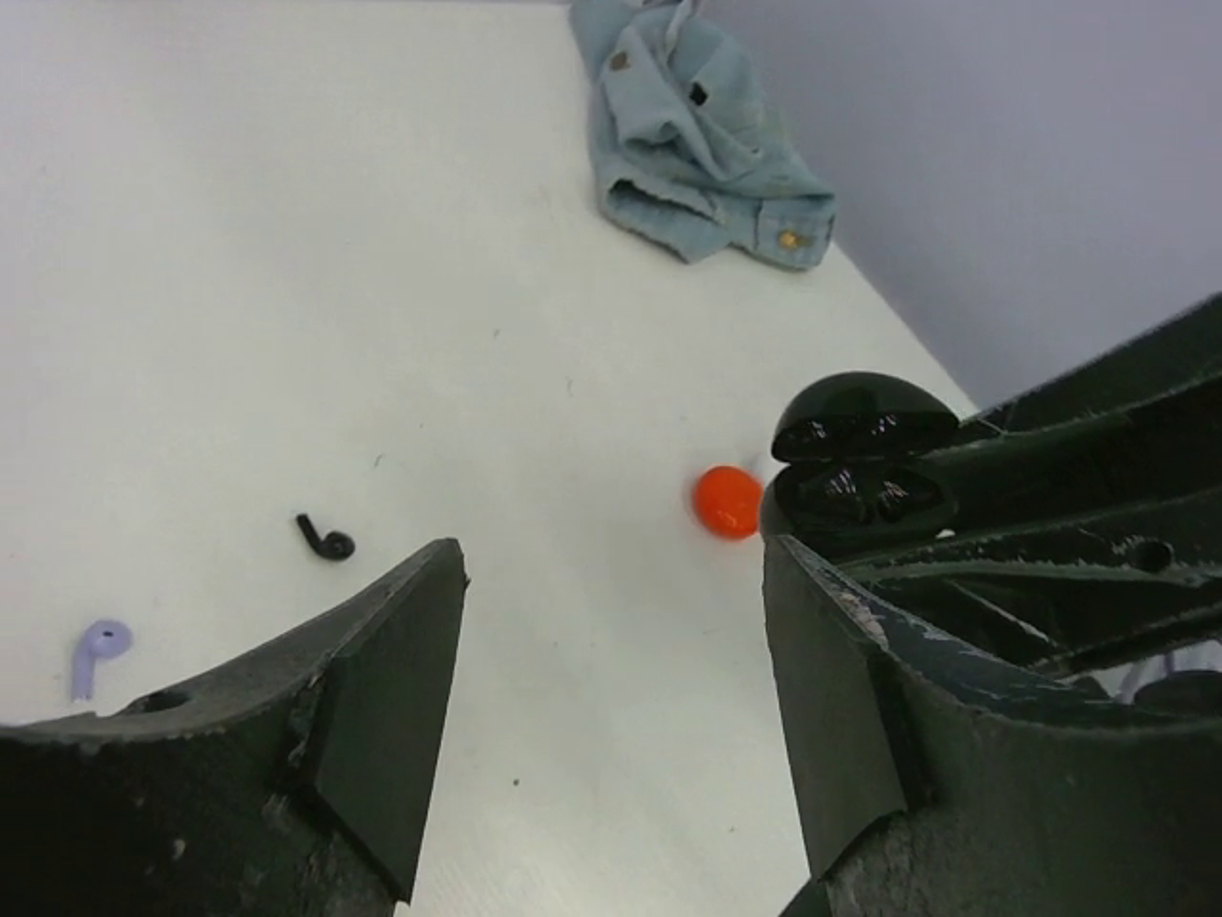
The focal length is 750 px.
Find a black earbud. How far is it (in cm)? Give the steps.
Location: (325, 539)
Edges: (301, 530), (352, 554)
Size in the image = √((352 − 301)² + (554 − 530)²) = 56 px
Actual size ≈ 2.8 cm
Depth = focal length × actual size ÷ size in the image = 750 × 2.8 ÷ 56 = 37.5 cm
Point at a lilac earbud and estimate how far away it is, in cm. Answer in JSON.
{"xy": [96, 654], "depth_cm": 29.8}
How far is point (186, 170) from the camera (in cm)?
44.7
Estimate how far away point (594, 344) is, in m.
0.512
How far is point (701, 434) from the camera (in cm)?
51.1
